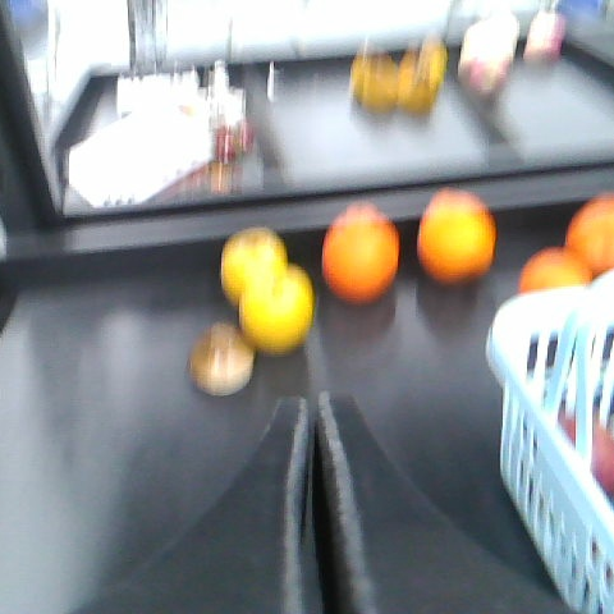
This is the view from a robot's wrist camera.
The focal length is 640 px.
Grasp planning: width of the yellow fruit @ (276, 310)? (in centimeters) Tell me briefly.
Close to 7.9 cm.
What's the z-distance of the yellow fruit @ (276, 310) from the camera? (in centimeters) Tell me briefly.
Roughly 66.1 cm from the viewpoint.
